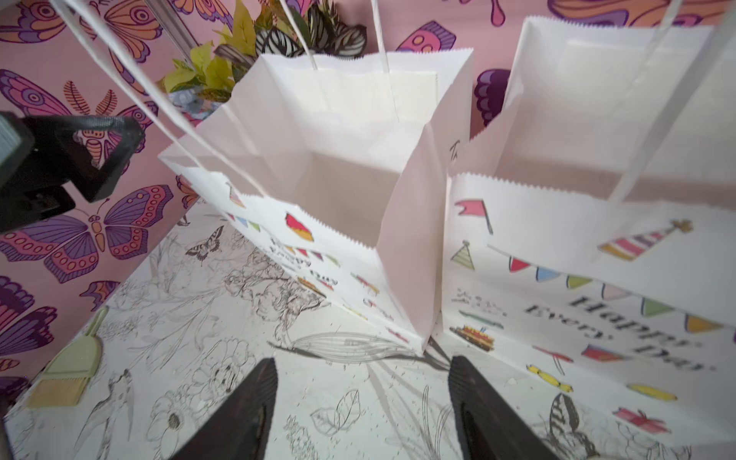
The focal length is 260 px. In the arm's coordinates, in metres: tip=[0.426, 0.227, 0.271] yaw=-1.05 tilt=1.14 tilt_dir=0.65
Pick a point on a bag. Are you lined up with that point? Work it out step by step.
Bag: pixel (588, 286)
Where the gripper would land if lowered vertically: (424, 418)
Gap right in the image ≈ 0.110 m
Gap up in the image ≈ 0.043 m
Image right, in the arm's axes = (cos(yaw), sin(yaw)) = (cos(-1.05), sin(-1.05)) = (0.498, -0.867)
Image up, in the arm's axes = (-sin(yaw), cos(yaw)) = (0.867, 0.498)
Move = gap right × image right + gap up × image up = 0.110 × (0.498, -0.867) + 0.043 × (0.867, 0.498) = (0.092, -0.074) m
Target = tip + move = (0.426, 0.227) + (0.092, -0.074) = (0.518, 0.153) m
Length of the move = √(0.092² + (-0.074)²) = 0.118 m
Lined up (within 0.02 m)? 0.118 ≥ 0.02, so no
